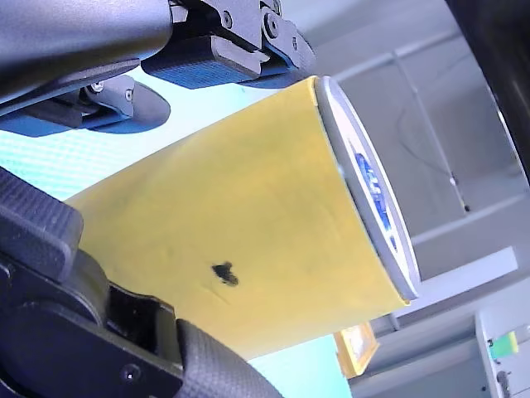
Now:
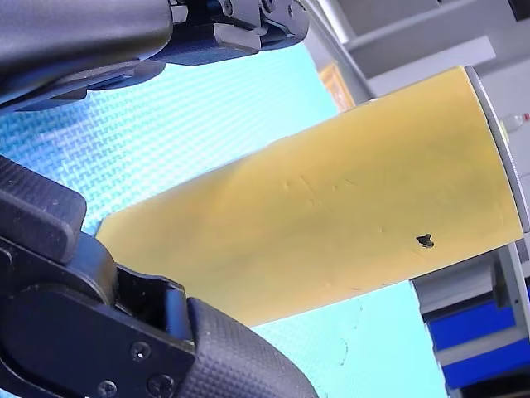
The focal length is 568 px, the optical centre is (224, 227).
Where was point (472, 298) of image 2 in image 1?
out of view
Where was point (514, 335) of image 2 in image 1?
out of view
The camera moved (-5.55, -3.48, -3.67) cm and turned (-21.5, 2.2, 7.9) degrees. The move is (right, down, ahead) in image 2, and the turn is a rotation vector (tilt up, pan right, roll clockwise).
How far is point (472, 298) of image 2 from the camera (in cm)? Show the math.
In image 1: out of view, so can't triangulate
Depth: about 247.0 cm
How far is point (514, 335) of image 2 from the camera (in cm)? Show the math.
In image 1: out of view, so can't triangulate
Depth: about 168.0 cm
